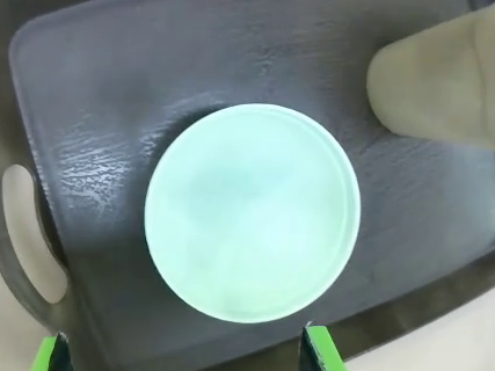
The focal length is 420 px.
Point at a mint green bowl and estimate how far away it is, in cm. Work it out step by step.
Location: (253, 210)
Edges: (252, 104), (252, 324)
Size in pixels = 324 - 104 = 220 px
Actual size ≈ 11.3 cm
Distance from the camera = focal length × actual size / size in pixels = 420 × 11.3 / 220 = 21.6 cm
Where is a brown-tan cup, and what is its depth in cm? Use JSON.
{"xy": [478, 84], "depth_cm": 15.5}
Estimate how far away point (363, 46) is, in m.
0.256
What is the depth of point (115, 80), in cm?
23.2
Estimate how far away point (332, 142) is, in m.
0.208
